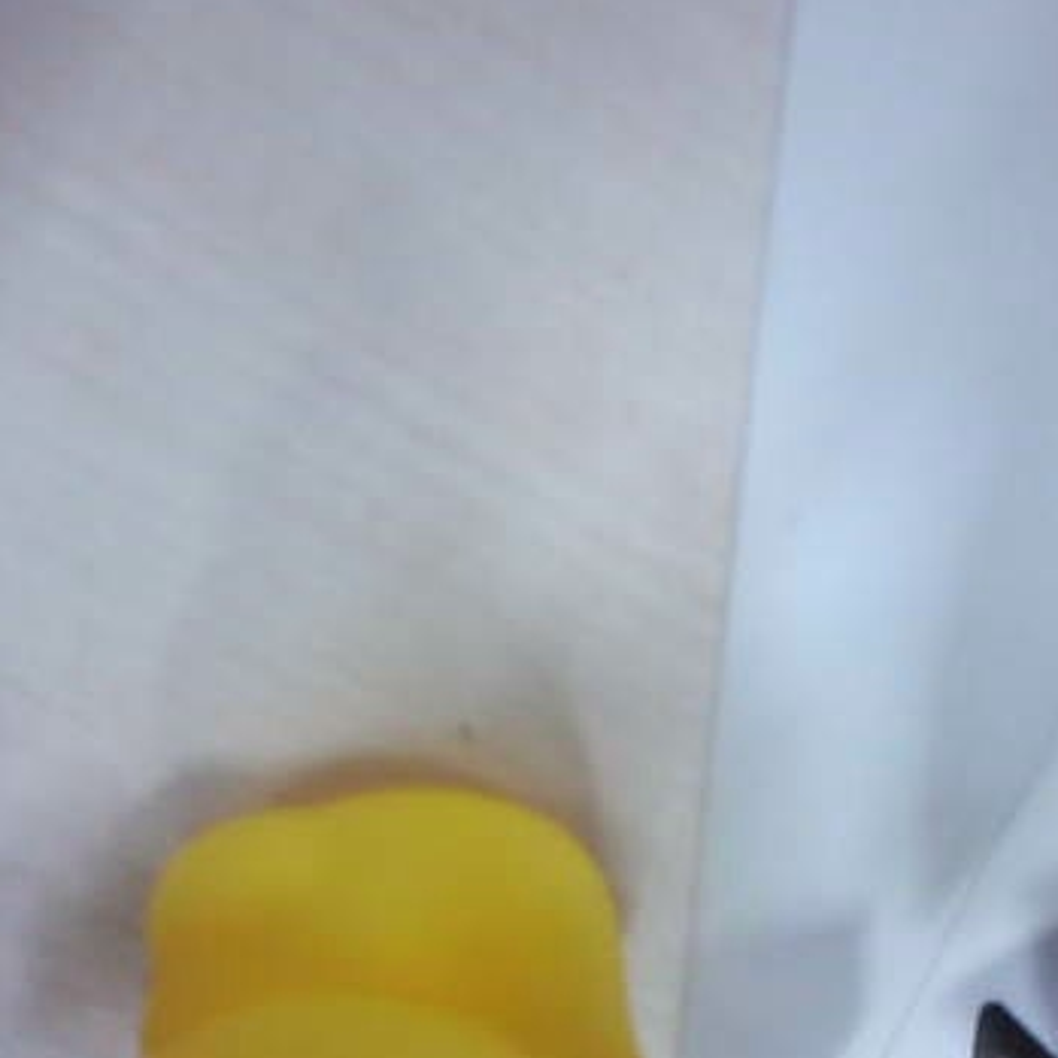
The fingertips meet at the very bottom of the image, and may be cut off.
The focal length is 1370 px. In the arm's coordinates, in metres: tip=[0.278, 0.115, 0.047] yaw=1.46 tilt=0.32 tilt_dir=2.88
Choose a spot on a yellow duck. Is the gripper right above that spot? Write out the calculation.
Yellow duck: pixel (389, 1041)
Where the gripper would land: (454, 909)
Error right in the image ≈ -0.003 m
Error up in the image ≈ 0.008 m (as if seen from straight overhead; perspective puts the point's pixel below the landing spot)
Image right, in the arm's axes = (cos(yaw), sin(yaw)) = (cos(1.46), sin(1.46)) = (0.111, 0.994)
Image up, in the arm's axes = (-sin(yaw), cos(yaw)) = (-0.994, 0.111)
Move = error right × image right + error up × image up = -0.003 × (0.111, 0.994) + 0.008 × (-0.994, 0.111) = (-0.008, -0.002) m
Target = tip + move = (0.278, 0.115) + (-0.008, -0.002) = (0.270, 0.113) m
Length of the move = √((-0.008)² + (-0.002)²) = 0.008 m
Lined up (within 0.02 m)? 0.008 < 0.02, so yes
